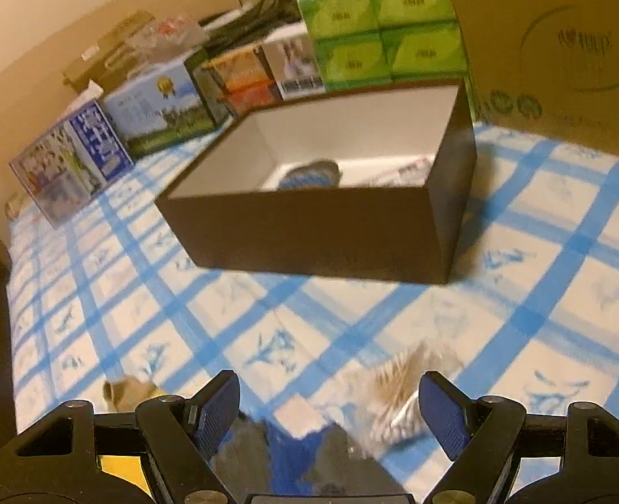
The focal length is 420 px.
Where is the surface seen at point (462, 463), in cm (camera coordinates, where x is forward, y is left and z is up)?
(6.5, -2.7, -3.7)

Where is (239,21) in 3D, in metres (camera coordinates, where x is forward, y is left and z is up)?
(1.453, 0.279, 0.895)

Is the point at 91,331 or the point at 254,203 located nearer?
the point at 254,203

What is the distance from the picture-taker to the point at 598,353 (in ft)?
0.91

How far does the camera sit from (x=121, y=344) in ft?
1.67

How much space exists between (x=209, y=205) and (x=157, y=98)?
650 mm

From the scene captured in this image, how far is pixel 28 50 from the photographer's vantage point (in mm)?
1345

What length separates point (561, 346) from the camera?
297mm

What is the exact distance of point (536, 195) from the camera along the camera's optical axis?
1.431ft

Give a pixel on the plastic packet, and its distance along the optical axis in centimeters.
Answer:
[401,384], 30.7 centimeters

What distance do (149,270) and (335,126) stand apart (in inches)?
13.84

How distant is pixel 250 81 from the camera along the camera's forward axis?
876 mm

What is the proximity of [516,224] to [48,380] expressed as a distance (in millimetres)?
644

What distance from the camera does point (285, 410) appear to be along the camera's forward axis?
354 mm

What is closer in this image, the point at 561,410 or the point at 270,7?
the point at 561,410

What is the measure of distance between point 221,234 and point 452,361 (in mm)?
293

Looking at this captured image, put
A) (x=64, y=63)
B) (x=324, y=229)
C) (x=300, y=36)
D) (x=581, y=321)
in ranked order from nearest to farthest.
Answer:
(x=581, y=321) < (x=324, y=229) < (x=300, y=36) < (x=64, y=63)

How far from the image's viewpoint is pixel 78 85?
4.494 ft
